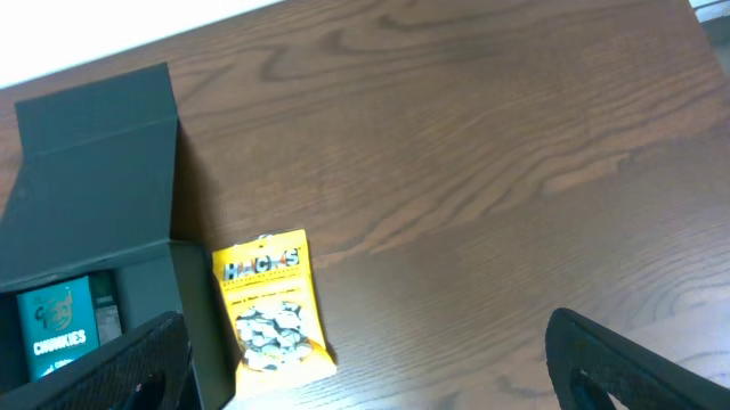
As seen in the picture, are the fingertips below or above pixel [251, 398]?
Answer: The fingertips appear above pixel [251, 398] in the picture.
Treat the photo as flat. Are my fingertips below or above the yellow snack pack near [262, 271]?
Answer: In the photo, the fingertips are below the yellow snack pack near [262, 271].
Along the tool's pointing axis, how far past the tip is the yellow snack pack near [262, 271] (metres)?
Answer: Roughly 0.282 m.
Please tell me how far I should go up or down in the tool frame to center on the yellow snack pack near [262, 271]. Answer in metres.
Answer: It's 0.178 m down.
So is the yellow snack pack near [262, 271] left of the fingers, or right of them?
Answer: For the yellow snack pack near [262, 271], it's left.
